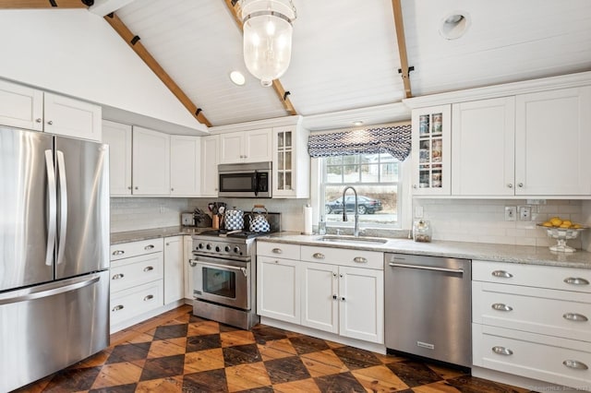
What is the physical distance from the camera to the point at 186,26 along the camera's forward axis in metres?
2.70

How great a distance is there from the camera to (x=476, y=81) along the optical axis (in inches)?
98.2

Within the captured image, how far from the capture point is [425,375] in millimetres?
2271

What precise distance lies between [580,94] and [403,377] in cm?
250

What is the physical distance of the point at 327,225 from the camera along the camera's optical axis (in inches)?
139

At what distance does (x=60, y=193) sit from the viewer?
2.16m

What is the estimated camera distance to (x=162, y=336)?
114 inches

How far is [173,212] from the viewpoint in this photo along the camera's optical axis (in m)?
4.25

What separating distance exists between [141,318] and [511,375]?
3410mm

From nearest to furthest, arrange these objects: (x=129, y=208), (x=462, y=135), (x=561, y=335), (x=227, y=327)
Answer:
(x=561, y=335) < (x=462, y=135) < (x=227, y=327) < (x=129, y=208)

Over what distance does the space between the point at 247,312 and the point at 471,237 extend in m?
2.33

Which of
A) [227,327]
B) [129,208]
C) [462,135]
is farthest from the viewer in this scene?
[129,208]

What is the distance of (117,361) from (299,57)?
305cm

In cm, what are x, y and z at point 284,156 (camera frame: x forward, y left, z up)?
(345, 12, 47)

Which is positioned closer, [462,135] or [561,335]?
[561,335]

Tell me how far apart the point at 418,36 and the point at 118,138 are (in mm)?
3109

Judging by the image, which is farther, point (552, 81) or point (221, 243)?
point (221, 243)

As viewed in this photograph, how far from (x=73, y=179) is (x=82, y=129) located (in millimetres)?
487

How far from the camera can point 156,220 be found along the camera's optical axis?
13.1ft

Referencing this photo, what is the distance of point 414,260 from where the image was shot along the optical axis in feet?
7.95

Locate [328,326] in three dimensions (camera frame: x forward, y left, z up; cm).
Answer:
(277, -31, -121)

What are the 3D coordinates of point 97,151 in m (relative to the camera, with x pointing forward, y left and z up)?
(2.43, 1.62, 0.37)
